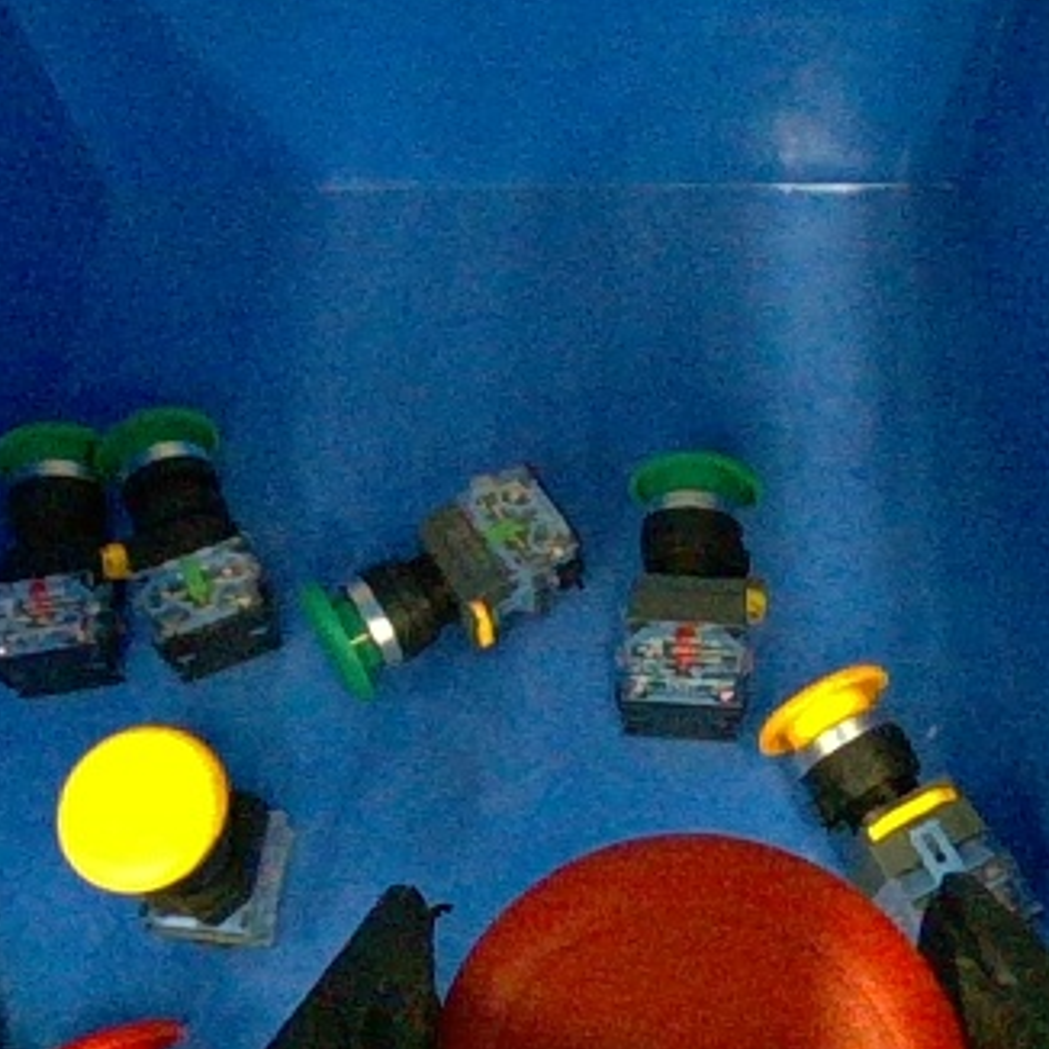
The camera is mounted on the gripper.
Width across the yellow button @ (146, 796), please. ~0.038 m.
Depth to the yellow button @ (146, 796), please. ~0.289 m.
